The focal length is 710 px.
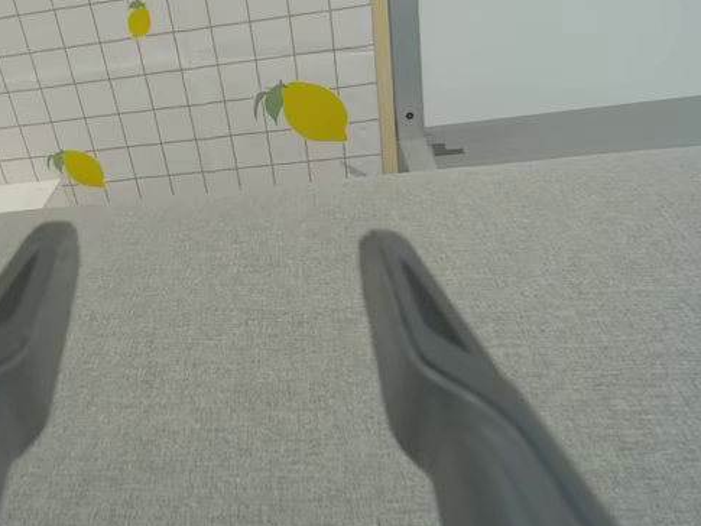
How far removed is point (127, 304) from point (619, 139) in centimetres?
101.1

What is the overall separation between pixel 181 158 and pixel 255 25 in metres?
0.22

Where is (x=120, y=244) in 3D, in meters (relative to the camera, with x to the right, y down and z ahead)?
(-0.130, -0.009, 0.398)

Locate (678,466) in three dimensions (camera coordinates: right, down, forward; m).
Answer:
(0.099, 0.062, 0.256)

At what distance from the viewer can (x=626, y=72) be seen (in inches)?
44.07

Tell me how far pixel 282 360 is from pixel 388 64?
66.4cm

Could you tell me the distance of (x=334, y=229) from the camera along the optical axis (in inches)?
15.62

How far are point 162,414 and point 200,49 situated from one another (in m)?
0.69

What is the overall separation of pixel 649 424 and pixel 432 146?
0.90 m

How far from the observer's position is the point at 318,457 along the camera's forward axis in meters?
0.26

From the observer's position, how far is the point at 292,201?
0.43m

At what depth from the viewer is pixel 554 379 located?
288 millimetres

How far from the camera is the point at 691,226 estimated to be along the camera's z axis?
372mm

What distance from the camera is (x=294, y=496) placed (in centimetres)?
24.9

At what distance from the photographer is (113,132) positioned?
93.4cm

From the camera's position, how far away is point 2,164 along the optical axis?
95.4cm

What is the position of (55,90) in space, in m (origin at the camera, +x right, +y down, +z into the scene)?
(-0.391, -0.231, 0.894)

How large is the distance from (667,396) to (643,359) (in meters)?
0.02
